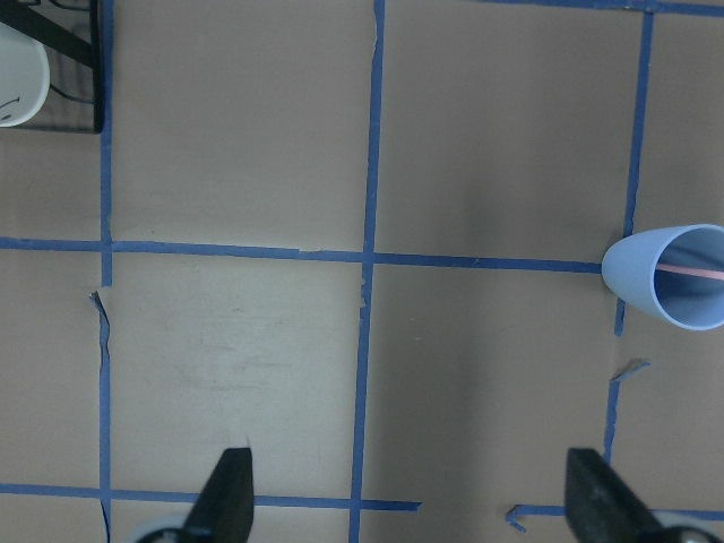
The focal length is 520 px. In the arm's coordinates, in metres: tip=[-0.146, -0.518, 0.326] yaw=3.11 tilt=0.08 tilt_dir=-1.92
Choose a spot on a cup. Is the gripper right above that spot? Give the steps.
Cup: pixel (668, 278)
Where the gripper would land: (373, 321)
Error right in the image ≈ 0.270 m
Error up in the image ≈ 0.035 m
Image right, in the arm's axes = (cos(yaw), sin(yaw)) = (cos(3.11), sin(3.11)) = (-1.000, 0.032)
Image up, in the arm's axes = (-sin(yaw), cos(yaw)) = (-0.032, -1.000)
Move = error right × image right + error up × image up = 0.270 × (-1.000, 0.032) + 0.035 × (-0.032, -1.000) = (-0.271, -0.026) m
Target = tip + move = (-0.146, -0.518) + (-0.271, -0.026) = (-0.417, -0.544) m
Distance to move = √((-0.271)² + (-0.026)²) = 0.272 m
Lined up (within 0.02 m)? 0.272 ≥ 0.02, so no
